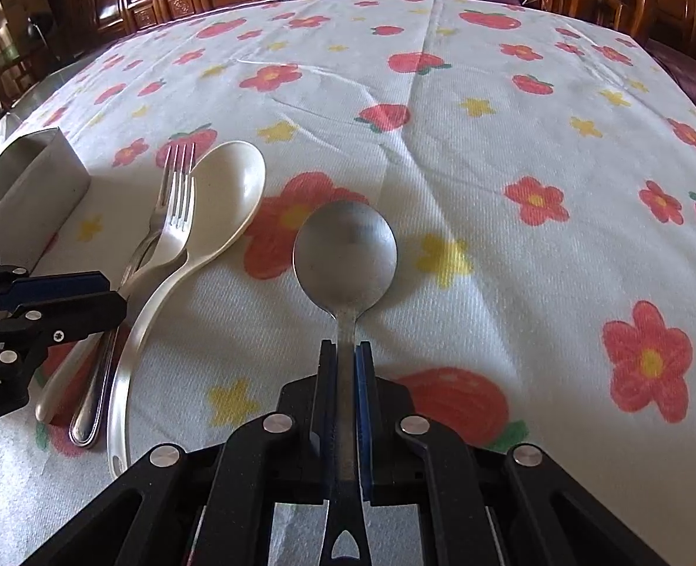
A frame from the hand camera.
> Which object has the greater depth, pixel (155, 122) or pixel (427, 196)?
pixel (155, 122)
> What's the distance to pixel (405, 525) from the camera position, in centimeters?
around 9.9 cm
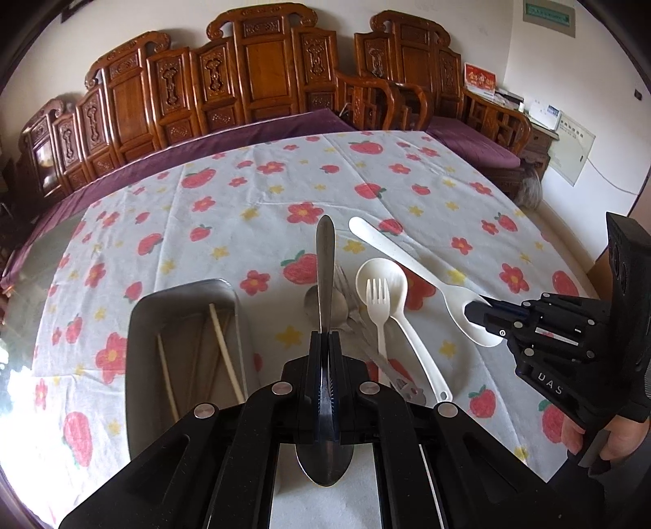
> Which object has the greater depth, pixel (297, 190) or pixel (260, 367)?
pixel (297, 190)
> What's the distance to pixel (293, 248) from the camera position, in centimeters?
around 32.4 cm
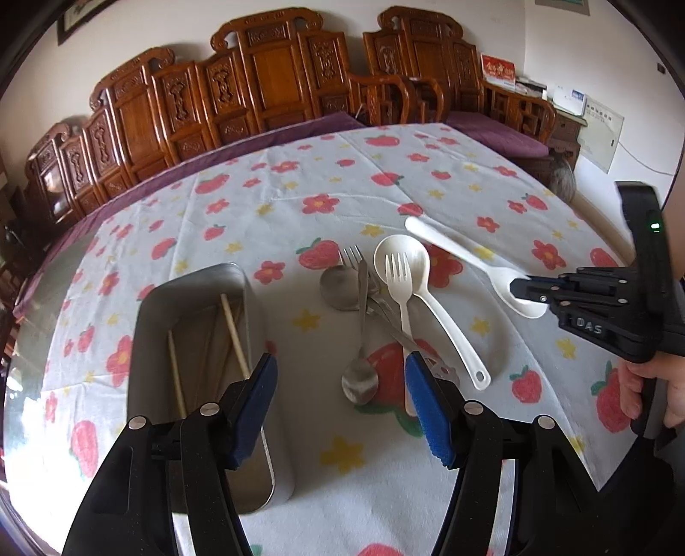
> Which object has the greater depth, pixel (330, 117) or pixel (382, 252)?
pixel (330, 117)
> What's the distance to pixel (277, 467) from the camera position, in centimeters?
around 12.9 cm
